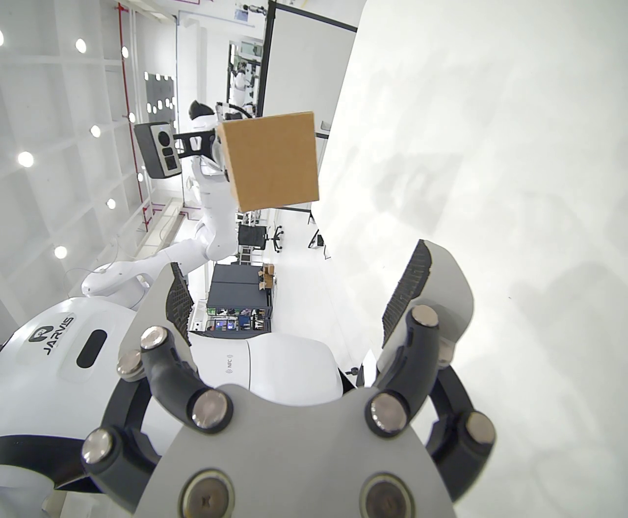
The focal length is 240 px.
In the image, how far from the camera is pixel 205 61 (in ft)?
16.551

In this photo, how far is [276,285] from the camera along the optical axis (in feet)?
18.034

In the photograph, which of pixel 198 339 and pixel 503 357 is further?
pixel 198 339

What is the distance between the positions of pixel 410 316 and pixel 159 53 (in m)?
7.066

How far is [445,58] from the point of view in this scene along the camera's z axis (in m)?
0.293

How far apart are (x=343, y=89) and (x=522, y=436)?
741 mm

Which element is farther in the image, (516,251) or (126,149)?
(126,149)

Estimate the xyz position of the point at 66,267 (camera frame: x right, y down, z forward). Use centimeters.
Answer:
(-393.7, 28.2, 379.8)

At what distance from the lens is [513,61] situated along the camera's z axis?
0.207m

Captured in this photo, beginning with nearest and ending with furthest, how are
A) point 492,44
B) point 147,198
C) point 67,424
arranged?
point 492,44
point 67,424
point 147,198

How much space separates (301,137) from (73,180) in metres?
5.295

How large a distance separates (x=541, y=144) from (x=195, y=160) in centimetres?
47.0

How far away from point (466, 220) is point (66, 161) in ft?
17.563

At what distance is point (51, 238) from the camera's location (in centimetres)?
346.3

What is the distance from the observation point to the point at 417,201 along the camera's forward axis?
33.7cm

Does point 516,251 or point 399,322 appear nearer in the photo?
point 399,322

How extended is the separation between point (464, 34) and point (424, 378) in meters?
0.401

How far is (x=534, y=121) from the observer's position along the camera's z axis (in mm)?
191

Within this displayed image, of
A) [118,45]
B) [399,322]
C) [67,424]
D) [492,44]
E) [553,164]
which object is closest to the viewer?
[399,322]

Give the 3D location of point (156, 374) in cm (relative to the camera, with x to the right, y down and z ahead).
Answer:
(-4.0, 3.4, 6.4)

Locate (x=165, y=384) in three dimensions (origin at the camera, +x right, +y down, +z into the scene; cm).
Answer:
(-3.6, 3.6, 6.1)

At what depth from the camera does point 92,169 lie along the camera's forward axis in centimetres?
412.4

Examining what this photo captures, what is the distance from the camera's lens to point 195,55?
4.955m
